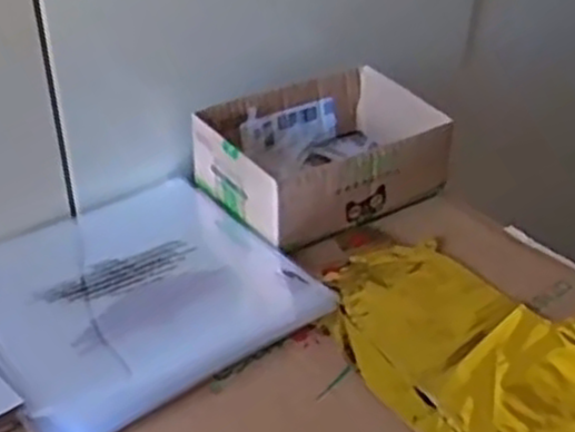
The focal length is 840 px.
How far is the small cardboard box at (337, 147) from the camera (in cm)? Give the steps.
Edges: (201, 187), (452, 121)
True span ≈ 21.9 cm
Span in pixels = sqrt((452 - 201)^2 + (187 - 121)^2) = 260 px
Depth = focal length * true span / span in pixels = 840 * 21.9 / 260 = 70.8 cm
